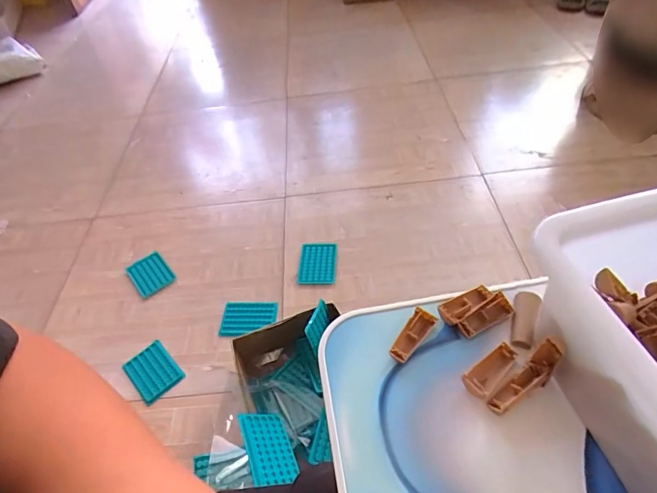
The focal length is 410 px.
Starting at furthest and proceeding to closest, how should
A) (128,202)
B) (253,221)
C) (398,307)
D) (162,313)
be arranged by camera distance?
(128,202) > (253,221) > (162,313) > (398,307)

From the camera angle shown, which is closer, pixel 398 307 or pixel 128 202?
pixel 398 307

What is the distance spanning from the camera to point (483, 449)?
0.955 feet

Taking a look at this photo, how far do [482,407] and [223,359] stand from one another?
28.67 inches

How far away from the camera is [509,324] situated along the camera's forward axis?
350mm

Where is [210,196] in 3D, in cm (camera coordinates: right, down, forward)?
(-38.3, -16.1, 134.7)

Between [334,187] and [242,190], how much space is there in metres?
0.299

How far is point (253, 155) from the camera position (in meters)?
1.376

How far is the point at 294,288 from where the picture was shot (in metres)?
1.060

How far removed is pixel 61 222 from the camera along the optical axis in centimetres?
133.0

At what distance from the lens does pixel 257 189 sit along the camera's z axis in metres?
1.348

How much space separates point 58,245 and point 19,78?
1.234 m

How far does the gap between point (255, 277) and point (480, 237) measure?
61.8 centimetres

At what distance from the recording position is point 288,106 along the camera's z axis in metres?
1.911

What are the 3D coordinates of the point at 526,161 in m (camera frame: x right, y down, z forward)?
(0.644, -0.277, 1.350)

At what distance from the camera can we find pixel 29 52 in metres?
2.002

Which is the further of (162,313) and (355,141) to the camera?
(355,141)

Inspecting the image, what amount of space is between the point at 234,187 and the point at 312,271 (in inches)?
17.91

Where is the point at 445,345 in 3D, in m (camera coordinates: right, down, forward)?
(0.098, 0.083, 0.344)

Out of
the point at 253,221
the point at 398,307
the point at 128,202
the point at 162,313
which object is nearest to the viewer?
the point at 398,307

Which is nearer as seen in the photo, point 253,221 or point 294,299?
point 294,299

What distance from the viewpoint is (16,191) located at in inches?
58.25

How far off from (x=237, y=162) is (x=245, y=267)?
0.464 metres
